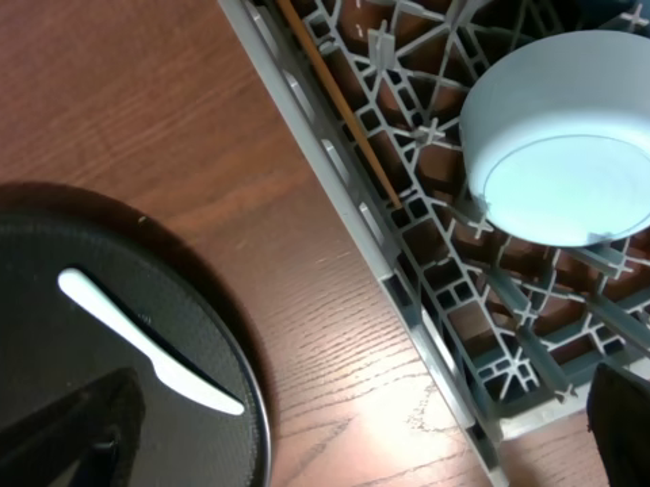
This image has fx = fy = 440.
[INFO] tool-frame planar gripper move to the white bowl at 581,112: 90 millimetres right / 44 millimetres up
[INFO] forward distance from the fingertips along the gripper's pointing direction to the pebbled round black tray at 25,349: 211 millimetres
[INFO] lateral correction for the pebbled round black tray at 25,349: Left
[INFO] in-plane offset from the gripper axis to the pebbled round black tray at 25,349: 278 millimetres left / 155 millimetres down
